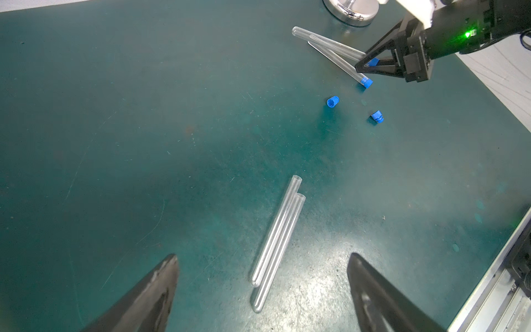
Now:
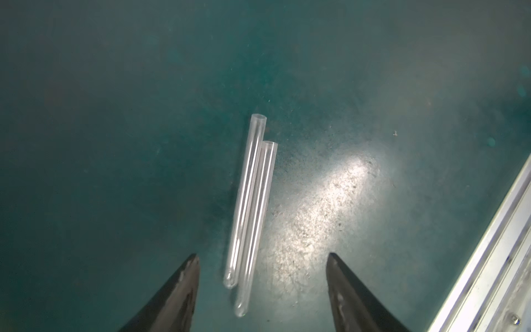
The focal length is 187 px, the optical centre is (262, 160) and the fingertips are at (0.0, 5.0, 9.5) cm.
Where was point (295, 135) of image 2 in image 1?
[317, 197]
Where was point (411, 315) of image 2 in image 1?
out of view
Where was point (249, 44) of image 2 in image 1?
[299, 135]
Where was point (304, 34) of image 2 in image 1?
[332, 139]
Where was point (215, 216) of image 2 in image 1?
[255, 231]
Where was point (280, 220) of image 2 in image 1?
[296, 251]
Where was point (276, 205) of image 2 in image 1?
[296, 239]
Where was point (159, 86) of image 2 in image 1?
[244, 142]
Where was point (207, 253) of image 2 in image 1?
[243, 257]
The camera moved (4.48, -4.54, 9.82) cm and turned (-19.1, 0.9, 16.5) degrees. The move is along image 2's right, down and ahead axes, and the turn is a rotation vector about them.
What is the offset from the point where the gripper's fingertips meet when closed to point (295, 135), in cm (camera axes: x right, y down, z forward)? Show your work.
Match in image 1: (317, 197)
Lens distortion: small
Corrected for the turn = (317, 197) rotated by (19.1, -0.9, -16.5) degrees = (313, 118)
Shift in x = 313 - 295 = 18 px
Pixels from centre = 313 - 262 = 51 px
Depth = (focal length * move right - pixels from centre * move ahead) / shift = (187 * 4.48 - 51 * 9.82) / 18 = (837.76 - 500.82) / 18 = 336.94 / 18 = 18.7 cm
Right of the camera ~ 3.4 cm
Down from the camera ~ -2.3 cm
Offset = (right, down, depth) - fingertips = (3.4, -2.3, 18.7) - (0.0, 5.0, 9.5) = (3.4, -7.3, 9.2) cm
Between the fingers? no
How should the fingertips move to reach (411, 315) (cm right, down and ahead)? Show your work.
Match in image 1: out of view, so can't triangulate
Estimated depth ~ 19.9 cm
Right of the camera ~ 16.0 cm
Down from the camera ~ 15.6 cm
Offset = (right, down, depth) - fingertips = (16.0, 15.6, 19.9) - (0.0, 5.0, 9.5) = (16.0, 10.6, 10.4) cm
Between the fingers? no
